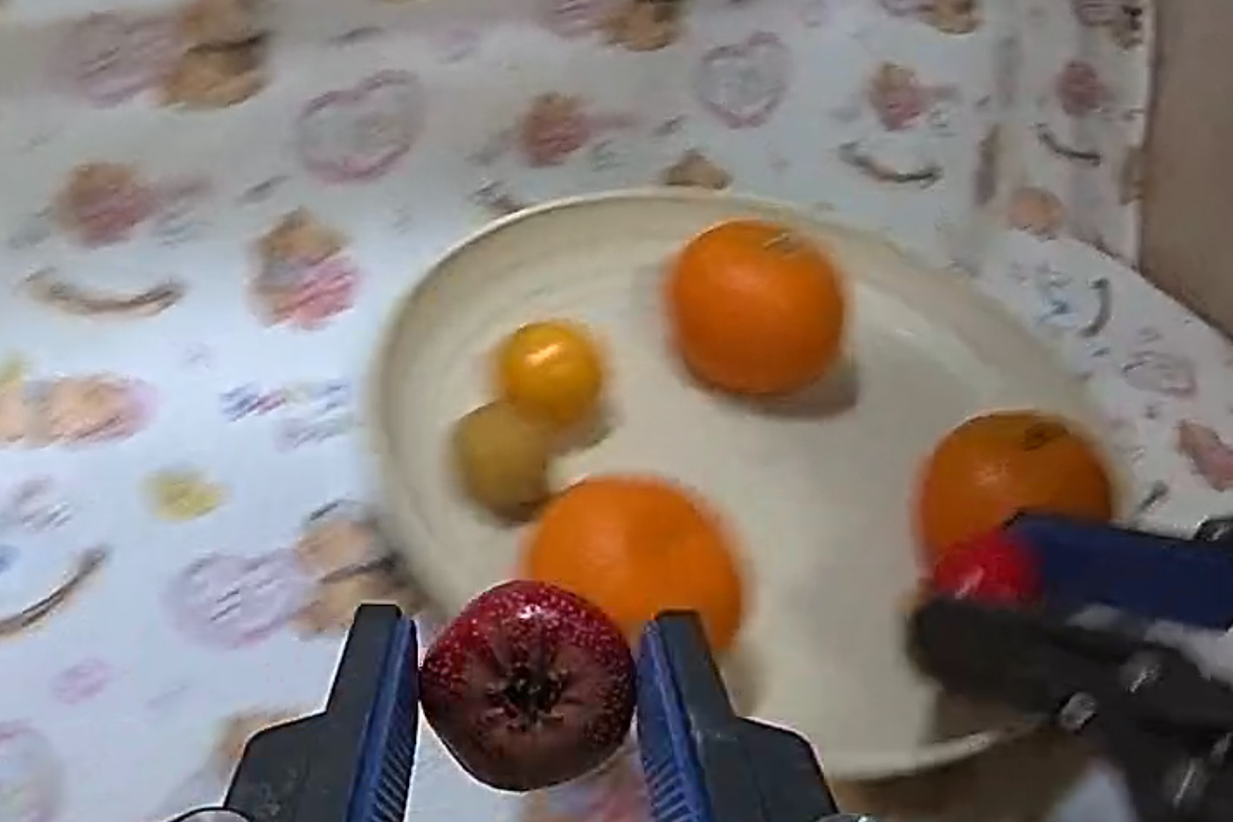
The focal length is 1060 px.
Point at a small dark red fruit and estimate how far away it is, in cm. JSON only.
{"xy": [524, 688], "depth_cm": 12.1}
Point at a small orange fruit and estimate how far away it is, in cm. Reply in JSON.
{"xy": [639, 548], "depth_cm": 19.1}
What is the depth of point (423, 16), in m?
0.273
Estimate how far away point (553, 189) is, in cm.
32.4
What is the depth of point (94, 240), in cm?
26.4
